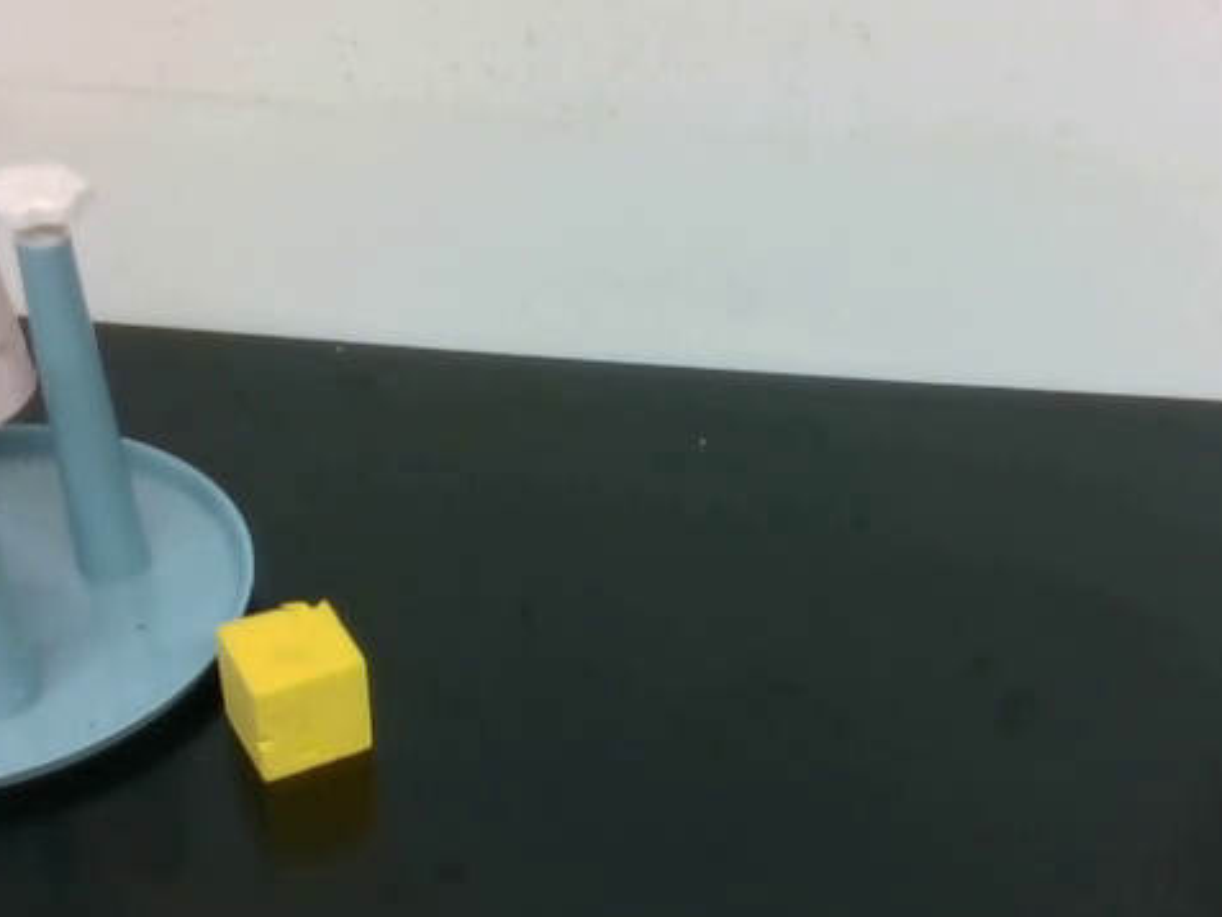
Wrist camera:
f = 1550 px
To remove the yellow cube at column 293, row 669 from the shot by discarding one half, right or left, which half goes?
(A) left (B) right
Answer: (A)
Does the left half of the photo contain more or less of the yellow cube at column 293, row 669 than the right half?
(A) less (B) more
Answer: (B)
